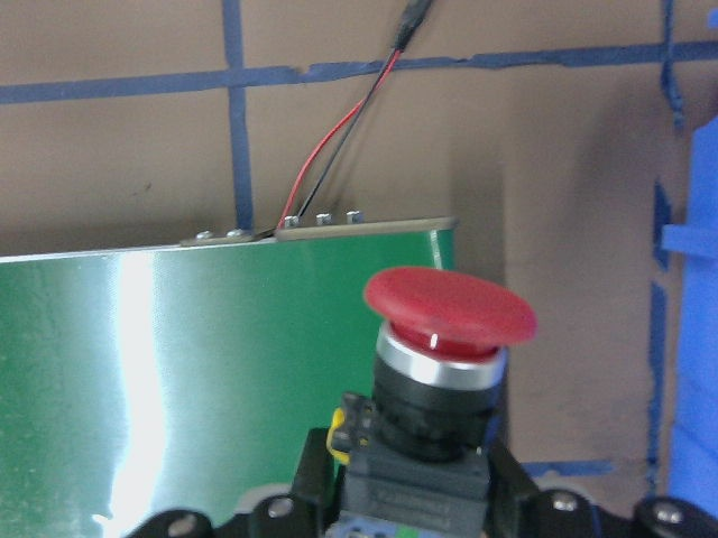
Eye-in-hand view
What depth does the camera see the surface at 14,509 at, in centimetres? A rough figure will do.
The camera is 26 cm from the surface at 14,509.
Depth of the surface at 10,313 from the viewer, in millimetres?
Its depth is about 247 mm.
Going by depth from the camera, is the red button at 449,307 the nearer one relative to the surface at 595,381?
Yes
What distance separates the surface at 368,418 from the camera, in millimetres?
137 mm or so.
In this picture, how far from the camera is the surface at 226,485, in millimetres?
It's 258 mm away.
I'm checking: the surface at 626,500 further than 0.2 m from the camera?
Yes
